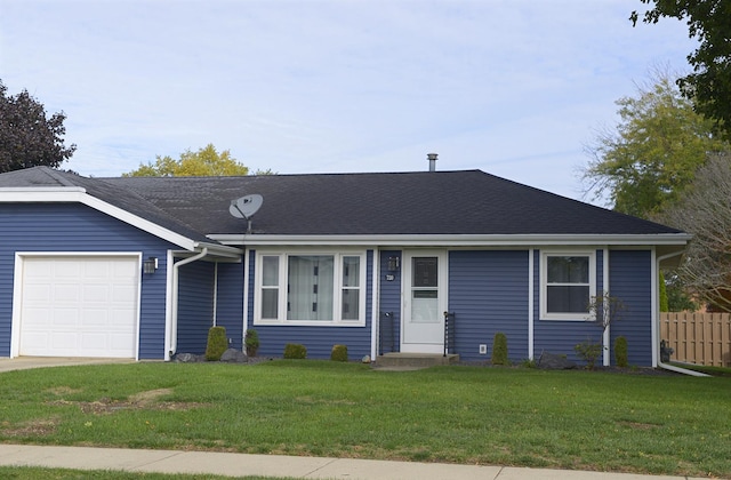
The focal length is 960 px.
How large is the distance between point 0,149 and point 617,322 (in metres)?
23.3

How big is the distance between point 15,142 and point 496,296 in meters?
21.1

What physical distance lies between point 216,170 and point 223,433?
42.7 meters

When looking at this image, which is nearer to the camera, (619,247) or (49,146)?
(619,247)

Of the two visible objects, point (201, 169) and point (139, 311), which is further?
point (201, 169)

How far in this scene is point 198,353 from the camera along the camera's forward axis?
19734 millimetres

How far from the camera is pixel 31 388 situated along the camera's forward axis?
1295cm

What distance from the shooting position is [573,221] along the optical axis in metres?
19.3

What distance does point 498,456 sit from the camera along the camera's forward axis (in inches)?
344

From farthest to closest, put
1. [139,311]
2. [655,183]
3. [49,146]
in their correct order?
[655,183] → [49,146] → [139,311]

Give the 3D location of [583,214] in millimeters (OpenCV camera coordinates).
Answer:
(4444, -525, 19625)

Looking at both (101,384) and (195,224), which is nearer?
(101,384)

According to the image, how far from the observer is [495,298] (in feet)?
63.8

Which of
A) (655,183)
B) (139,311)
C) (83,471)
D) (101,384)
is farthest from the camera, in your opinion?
(655,183)

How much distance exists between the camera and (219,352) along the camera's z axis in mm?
18531

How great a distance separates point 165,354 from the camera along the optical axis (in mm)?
18484

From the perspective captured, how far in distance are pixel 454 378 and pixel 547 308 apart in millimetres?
5286

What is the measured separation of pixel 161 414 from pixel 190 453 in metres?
1.87

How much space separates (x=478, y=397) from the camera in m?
12.0

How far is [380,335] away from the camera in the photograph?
19.8 meters

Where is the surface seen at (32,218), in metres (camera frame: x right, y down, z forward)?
(-6.65, -0.42, 19.19)

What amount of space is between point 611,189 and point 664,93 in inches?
195

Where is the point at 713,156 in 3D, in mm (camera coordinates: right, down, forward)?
(13133, -3170, 36281)
